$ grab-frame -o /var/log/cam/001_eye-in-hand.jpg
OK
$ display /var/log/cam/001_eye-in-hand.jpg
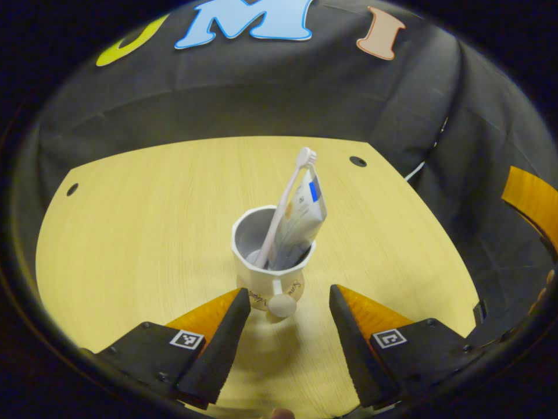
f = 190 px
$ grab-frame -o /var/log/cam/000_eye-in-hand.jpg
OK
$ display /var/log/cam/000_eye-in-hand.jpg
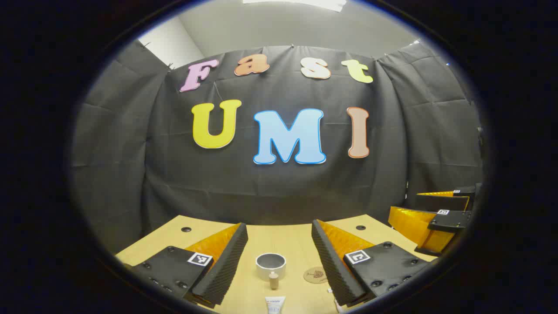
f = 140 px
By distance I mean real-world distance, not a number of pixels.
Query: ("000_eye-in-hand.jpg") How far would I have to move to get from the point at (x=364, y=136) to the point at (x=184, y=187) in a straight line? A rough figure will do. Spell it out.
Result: one hundred ten centimetres
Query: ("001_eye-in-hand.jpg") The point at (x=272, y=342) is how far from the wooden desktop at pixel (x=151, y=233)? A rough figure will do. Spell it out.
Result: twenty-six centimetres
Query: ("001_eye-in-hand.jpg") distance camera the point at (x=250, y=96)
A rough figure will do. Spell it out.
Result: forty centimetres
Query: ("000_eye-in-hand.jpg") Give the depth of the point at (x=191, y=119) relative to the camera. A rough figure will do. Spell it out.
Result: sixty-seven centimetres
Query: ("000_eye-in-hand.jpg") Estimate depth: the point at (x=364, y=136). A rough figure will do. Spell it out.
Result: sixty-seven centimetres
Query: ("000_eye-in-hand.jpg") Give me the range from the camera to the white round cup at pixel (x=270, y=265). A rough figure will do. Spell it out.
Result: thirty-one centimetres
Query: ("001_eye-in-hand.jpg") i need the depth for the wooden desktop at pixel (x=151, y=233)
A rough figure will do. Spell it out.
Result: twenty-six centimetres
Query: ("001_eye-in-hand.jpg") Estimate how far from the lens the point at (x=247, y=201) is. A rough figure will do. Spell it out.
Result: thirty-two centimetres
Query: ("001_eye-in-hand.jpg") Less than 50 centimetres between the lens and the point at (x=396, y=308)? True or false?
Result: true
